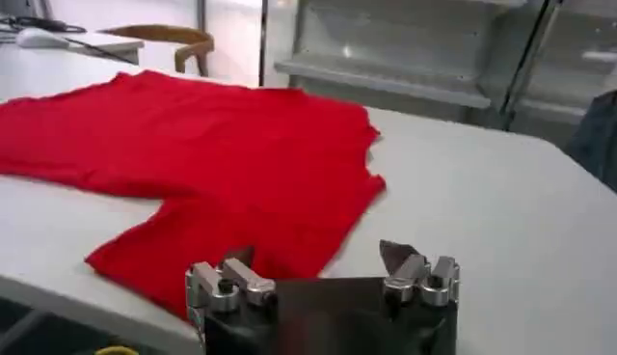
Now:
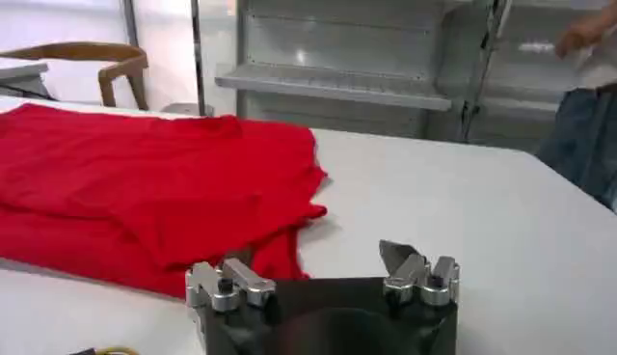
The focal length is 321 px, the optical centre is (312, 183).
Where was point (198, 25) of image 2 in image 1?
[266, 14]
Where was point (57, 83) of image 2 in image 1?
hidden
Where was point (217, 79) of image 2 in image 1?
[276, 64]
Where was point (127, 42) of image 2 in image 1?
[196, 28]
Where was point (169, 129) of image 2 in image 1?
[250, 97]
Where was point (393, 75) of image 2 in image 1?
[438, 74]
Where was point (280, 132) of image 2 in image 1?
[337, 106]
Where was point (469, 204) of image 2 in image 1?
[482, 166]
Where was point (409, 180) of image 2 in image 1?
[437, 148]
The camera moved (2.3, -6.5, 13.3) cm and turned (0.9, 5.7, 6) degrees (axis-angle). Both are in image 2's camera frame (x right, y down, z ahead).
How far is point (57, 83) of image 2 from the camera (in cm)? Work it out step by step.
In image 1: hidden, so can't triangulate
Estimated depth ≈ 188.6 cm
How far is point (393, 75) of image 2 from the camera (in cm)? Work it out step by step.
In image 1: (438, 74)
Lens distortion: small
Corrected for the turn = (438, 74) rotated by (-0.9, -5.7, -6) degrees = (391, 72)
Disparity in y = 72 − 75 = -3 px, too small to triangulate
Estimated depth ≈ 149.0 cm
